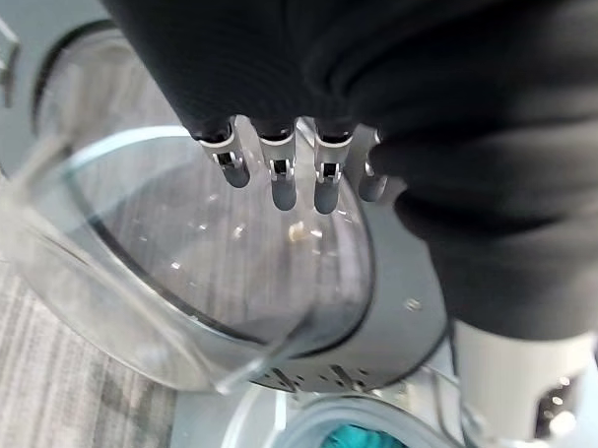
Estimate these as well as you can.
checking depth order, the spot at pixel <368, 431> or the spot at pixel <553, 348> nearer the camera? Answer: the spot at pixel <553, 348>
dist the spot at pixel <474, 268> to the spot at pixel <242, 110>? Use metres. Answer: around 0.071 metres
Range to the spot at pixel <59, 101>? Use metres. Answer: around 0.227 metres
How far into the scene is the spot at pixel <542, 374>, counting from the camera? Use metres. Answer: around 0.063 metres
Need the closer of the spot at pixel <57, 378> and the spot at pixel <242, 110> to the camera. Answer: the spot at pixel <242, 110>
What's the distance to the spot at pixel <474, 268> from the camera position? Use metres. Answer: around 0.062 metres
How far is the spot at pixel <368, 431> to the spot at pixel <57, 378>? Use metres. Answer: around 0.466 metres
